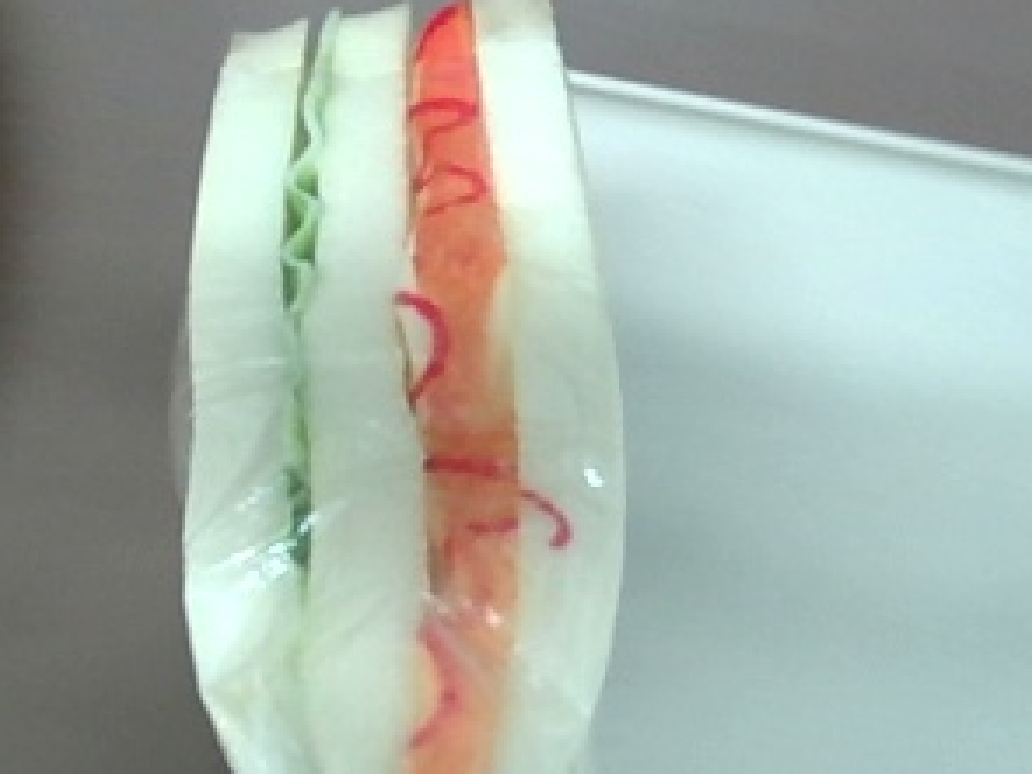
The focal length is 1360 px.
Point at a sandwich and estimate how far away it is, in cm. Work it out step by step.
Location: (390, 520)
Edge pixels: (187, 595), (617, 595)
Apparent size = 617 - 187 = 430 px
Actual size ≈ 4.6 cm
Distance = focal length · actual size / apparent size = 1360 · 4.6 / 430 = 14.5 cm
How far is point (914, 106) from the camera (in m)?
0.344
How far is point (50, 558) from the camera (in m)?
0.375
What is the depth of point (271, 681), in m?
0.140
